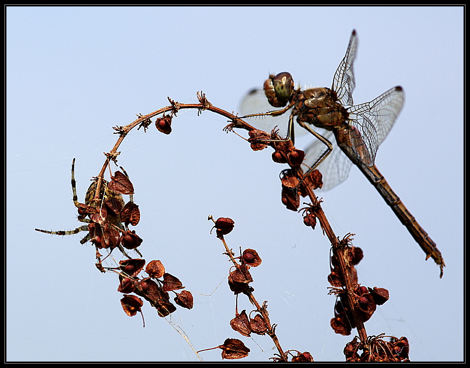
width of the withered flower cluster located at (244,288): 0.011 m
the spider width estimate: 0.016 m
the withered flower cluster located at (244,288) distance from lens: 0.086 m
